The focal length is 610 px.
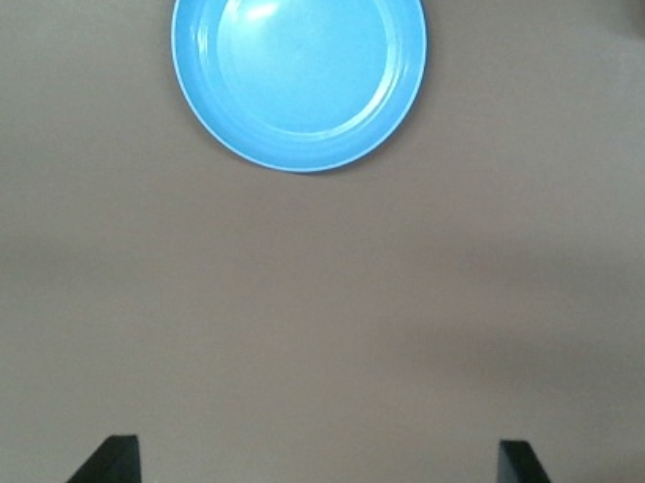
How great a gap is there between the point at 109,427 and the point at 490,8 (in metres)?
0.51

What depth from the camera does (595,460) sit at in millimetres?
570

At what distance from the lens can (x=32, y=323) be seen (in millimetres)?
566

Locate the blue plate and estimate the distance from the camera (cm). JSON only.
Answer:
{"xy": [298, 39], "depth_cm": 49.0}

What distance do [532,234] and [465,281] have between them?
7.2 centimetres

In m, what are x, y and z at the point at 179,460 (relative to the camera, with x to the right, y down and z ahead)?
(-0.136, 0.209, 0.592)

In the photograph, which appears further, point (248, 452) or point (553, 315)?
point (248, 452)

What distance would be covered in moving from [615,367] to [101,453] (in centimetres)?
52.3

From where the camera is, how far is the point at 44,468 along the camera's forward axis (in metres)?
0.60

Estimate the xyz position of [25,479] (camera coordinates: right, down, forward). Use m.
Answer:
(-0.285, 0.229, 0.606)

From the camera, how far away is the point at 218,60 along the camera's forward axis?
0.49 meters

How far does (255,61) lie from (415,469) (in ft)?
1.32

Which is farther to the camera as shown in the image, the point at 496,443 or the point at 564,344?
the point at 496,443

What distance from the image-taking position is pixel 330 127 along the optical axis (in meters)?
0.50

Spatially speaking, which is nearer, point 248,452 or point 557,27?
point 557,27

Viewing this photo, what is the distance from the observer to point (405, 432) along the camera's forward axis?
573 millimetres

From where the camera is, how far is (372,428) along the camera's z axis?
57.4 centimetres

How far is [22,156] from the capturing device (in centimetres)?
53.0
